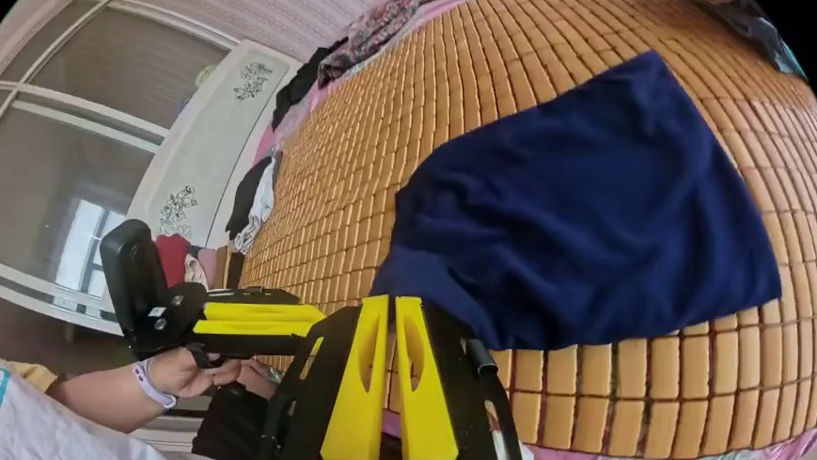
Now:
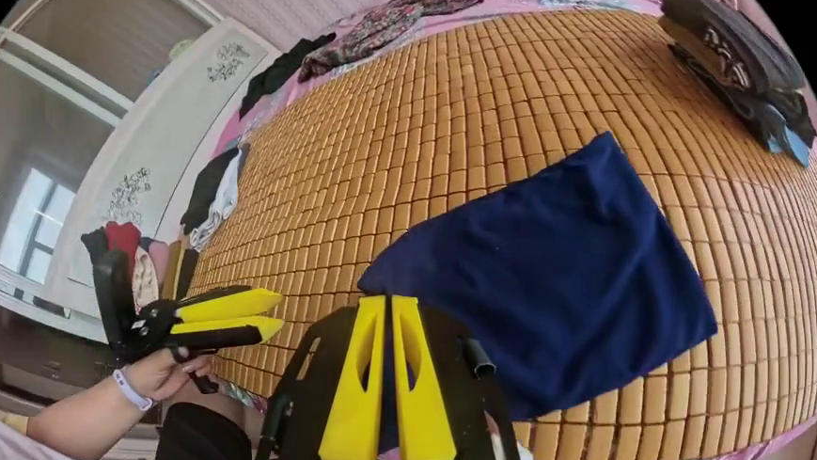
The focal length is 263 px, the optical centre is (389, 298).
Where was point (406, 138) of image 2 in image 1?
[410, 119]
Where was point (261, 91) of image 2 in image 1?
[289, 103]
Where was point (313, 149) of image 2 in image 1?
[333, 145]
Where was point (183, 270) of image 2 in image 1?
[231, 271]
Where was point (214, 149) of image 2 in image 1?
[252, 161]
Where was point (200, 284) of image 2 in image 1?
[246, 282]
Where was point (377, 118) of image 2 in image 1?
[385, 107]
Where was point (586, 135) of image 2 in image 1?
[580, 78]
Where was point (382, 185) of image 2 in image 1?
[390, 166]
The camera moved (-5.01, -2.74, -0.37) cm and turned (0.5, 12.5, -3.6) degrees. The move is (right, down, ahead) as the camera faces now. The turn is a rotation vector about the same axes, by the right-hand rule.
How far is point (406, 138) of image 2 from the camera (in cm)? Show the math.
In image 1: (410, 119)
Lens distortion: too large to triangulate
Depth by eye ≈ 33.9 cm
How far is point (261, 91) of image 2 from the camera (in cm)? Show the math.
In image 1: (289, 103)
Lens distortion: too large to triangulate
Depth by eye ≈ 91.8 cm
